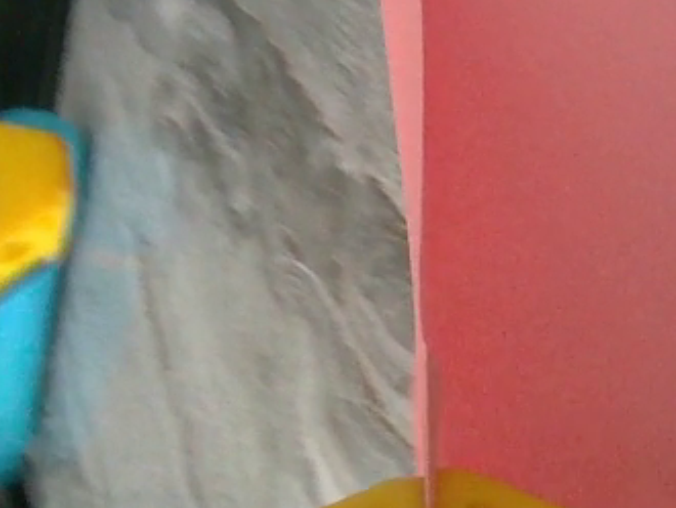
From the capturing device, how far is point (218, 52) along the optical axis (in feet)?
0.906

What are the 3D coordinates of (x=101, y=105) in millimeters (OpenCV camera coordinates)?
(-112, -71, 390)

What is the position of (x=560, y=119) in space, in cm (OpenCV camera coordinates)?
(3.4, -2.0, 11.8)

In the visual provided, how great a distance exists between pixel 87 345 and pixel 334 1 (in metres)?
0.254

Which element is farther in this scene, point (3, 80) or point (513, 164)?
point (3, 80)

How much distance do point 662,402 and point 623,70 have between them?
0.159 feet

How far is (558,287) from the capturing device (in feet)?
0.391

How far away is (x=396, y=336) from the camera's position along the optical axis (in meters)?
0.188

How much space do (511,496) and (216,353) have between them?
0.201m

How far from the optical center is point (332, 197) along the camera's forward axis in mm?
211

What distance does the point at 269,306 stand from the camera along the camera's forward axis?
0.793 feet

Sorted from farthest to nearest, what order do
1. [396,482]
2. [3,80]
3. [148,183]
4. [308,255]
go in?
1. [3,80]
2. [148,183]
3. [308,255]
4. [396,482]

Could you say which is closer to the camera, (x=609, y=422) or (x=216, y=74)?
(x=609, y=422)

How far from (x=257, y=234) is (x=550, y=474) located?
147 mm

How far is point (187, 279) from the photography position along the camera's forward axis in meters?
0.297

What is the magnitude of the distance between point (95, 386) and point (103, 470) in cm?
3.9

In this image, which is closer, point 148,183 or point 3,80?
point 148,183

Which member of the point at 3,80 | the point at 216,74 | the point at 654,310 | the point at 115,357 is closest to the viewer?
the point at 654,310

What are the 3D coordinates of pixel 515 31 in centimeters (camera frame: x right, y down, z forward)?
(2.7, -3.4, 12.0)

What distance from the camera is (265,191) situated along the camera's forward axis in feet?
0.804

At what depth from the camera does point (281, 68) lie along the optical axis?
237 mm

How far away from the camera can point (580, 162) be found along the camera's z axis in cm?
11.7

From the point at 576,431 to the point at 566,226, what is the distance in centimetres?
3.1
